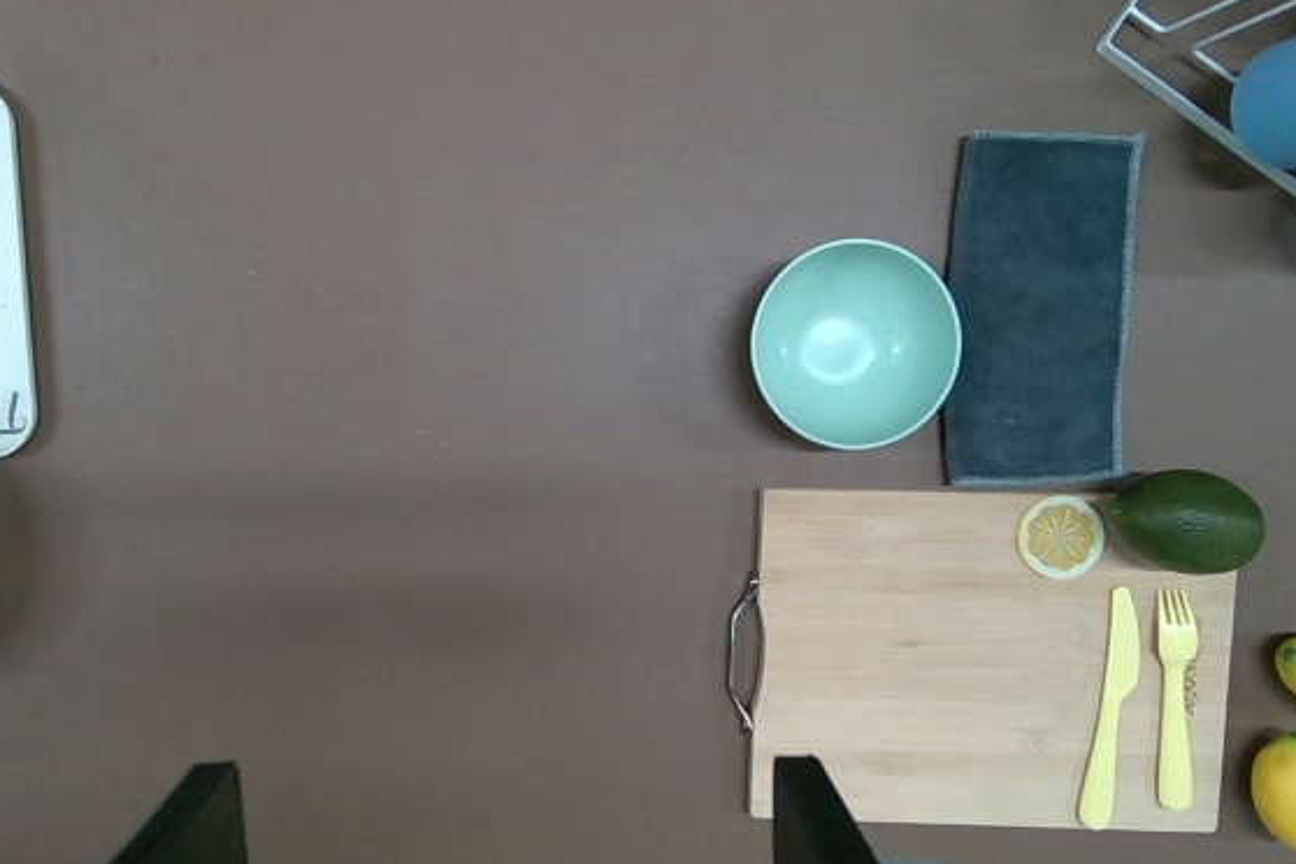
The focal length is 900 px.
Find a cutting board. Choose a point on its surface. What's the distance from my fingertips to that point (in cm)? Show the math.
Where the fingertips would meet: at (510, 772), depth ~ 16.4 cm
Cutting board: at (927, 663), depth ~ 62.5 cm
Ahead = object depth - fingertip depth = 62.5 - 16.4 = 46.1 cm
Right of the fingertips ~ 26.1 cm
Down from the fingertips ~ 9.3 cm
Distance = sqrt(ahead**2 + right**2 + down**2) = sqrt(46.1**2 + 26.1**2 + 9.3**2) = 53.8 cm
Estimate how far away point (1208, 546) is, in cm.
56.0
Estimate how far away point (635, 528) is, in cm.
63.4
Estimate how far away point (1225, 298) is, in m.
0.609
